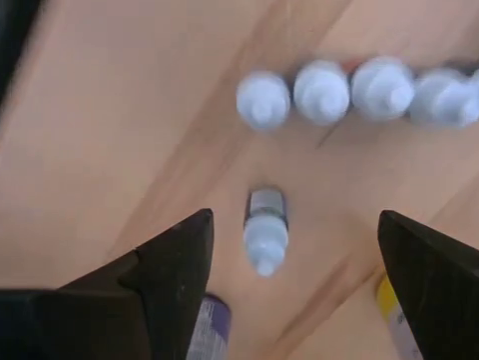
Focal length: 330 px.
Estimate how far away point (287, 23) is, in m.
0.123
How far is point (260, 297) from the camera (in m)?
0.175
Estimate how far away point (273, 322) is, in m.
0.182
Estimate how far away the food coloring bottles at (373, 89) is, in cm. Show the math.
Physical size ≈ 1.7 cm
Edge pixels: (351, 89), (413, 89)
Size in pixels = 413 - 351 = 62 px
Distance from the camera = focal length × physical size / size in pixels = 330 × 1.7 / 62 = 9.0 cm
